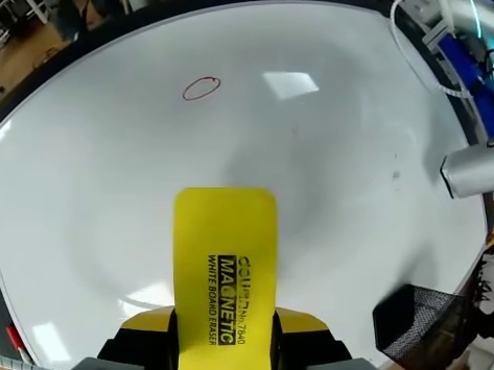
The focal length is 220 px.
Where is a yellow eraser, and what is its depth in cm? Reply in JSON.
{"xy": [225, 226], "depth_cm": 9.9}
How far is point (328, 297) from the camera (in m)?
0.198
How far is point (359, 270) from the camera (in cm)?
20.1
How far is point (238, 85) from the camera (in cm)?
20.9
